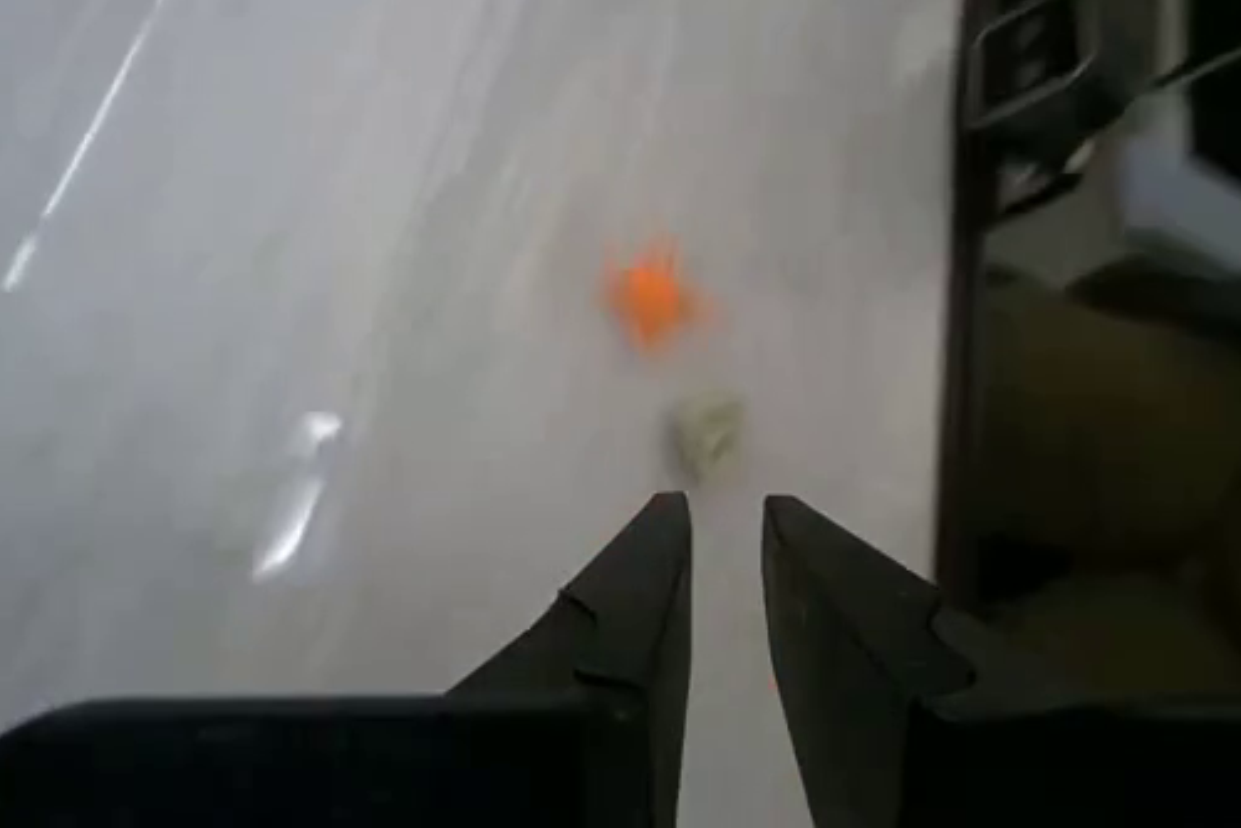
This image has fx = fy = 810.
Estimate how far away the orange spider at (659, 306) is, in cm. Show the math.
Real span ≈ 2.0 cm
Edges: (635, 263), (673, 330)
Apparent span = √((673 - 635)² + (330 - 263)²) = 77 px
Depth = focal length · real span / apparent span = 810 · 2.0 / 77 = 21.0 cm
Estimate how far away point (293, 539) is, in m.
0.156
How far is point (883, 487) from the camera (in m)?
0.243
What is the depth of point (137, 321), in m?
0.149
